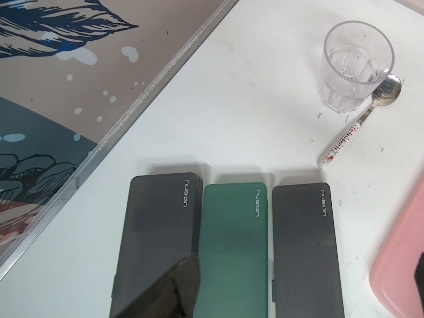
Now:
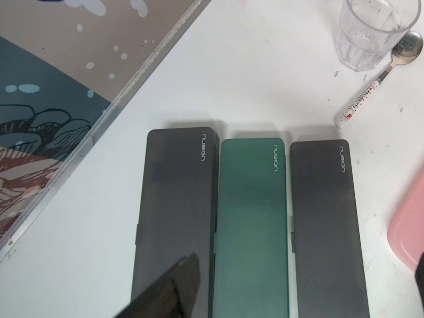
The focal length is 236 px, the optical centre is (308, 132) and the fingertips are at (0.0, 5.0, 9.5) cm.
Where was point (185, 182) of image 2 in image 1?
[166, 230]
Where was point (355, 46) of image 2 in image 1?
[335, 92]
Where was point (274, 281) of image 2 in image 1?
out of view
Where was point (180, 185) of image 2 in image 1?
[160, 233]
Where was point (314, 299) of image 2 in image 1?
out of view
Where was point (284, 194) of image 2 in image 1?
[266, 239]
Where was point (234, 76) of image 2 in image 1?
[220, 119]
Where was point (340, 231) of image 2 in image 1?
[321, 277]
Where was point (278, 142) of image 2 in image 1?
[260, 187]
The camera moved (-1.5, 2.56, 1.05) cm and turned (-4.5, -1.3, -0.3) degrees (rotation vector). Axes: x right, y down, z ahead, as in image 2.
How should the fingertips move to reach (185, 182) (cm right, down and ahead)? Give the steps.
Same point in image 1: (166, 230)
Lens distortion: small, but non-square pixels can throw off triangulation
Estimated depth ≈ 23.9 cm
Right of the camera ≈ -12.4 cm
Down from the camera ≈ 4.8 cm
Offset = (right, down, depth) − fingertips = (-12.4, 4.8, 23.9) − (0.0, 5.0, 9.5) = (-12.4, -0.2, 14.4) cm
Between the fingers? no
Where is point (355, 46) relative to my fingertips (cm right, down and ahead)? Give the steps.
Same point in image 1: (335, 92)
Lens distortion: small, but non-square pixels can throw off triangulation
Estimated depth ≈ 27.4 cm
Right of the camera ≈ 5.5 cm
Down from the camera ≈ -9.3 cm
Offset = (right, down, depth) − fingertips = (5.5, -9.3, 27.4) − (0.0, 5.0, 9.5) = (5.5, -14.3, 17.9) cm
Between the fingers? no
